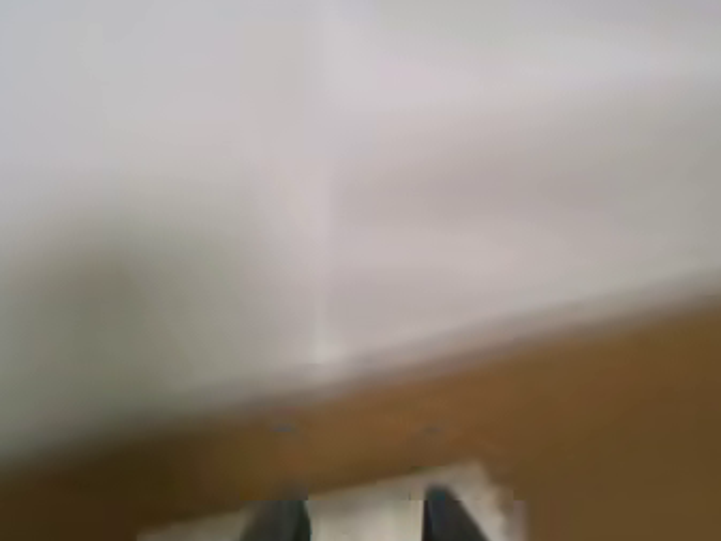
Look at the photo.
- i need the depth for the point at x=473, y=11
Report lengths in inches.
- Somewhere near 12.6 in.
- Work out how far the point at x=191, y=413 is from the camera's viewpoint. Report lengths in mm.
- I'd say 480 mm.
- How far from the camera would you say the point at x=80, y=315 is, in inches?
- It's roughly 15.1 in from the lens.
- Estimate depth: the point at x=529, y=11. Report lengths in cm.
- 32.9 cm.
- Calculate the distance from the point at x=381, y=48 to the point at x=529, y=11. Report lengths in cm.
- I'd say 7.4 cm.
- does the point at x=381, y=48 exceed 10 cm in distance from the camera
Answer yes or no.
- yes
